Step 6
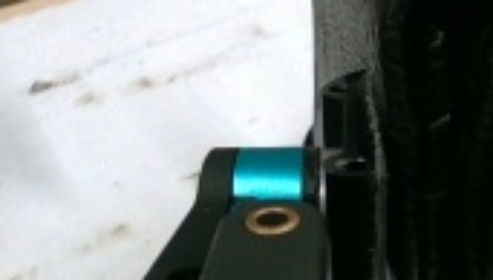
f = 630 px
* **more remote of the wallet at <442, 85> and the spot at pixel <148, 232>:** the spot at pixel <148, 232>
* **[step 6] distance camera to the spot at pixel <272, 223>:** 8 centimetres
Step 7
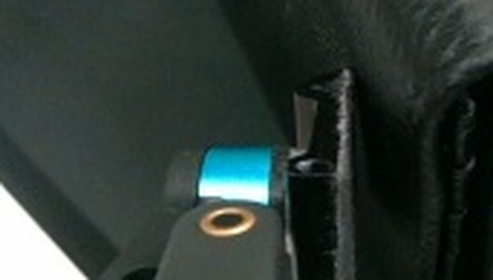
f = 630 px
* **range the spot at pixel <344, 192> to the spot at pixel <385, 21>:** 3 centimetres
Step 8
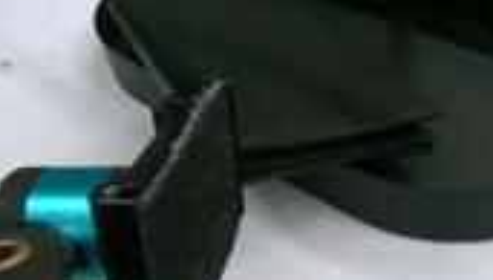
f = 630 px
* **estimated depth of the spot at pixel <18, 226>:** 9 centimetres
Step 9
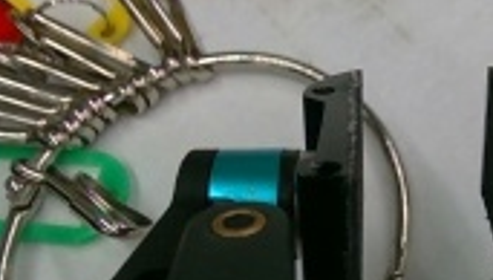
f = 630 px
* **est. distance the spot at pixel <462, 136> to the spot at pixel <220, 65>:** 6 centimetres
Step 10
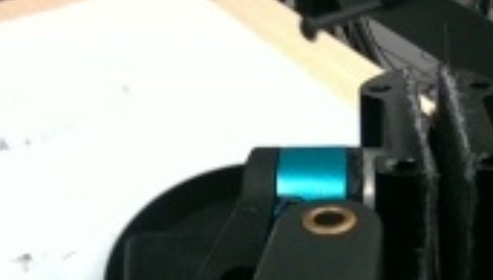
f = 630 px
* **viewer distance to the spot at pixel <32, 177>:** 46 centimetres
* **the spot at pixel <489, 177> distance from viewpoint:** 8 centimetres
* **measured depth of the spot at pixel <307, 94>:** 51 centimetres
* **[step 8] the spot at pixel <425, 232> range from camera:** 24 centimetres
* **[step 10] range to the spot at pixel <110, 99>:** 52 centimetres
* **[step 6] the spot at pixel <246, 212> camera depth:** 8 centimetres
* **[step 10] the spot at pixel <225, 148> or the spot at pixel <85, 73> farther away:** the spot at pixel <85, 73>
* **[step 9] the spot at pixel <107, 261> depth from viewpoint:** 14 centimetres
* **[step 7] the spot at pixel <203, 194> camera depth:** 9 centimetres
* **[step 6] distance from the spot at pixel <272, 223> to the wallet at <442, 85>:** 3 centimetres
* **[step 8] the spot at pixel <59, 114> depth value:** 36 centimetres
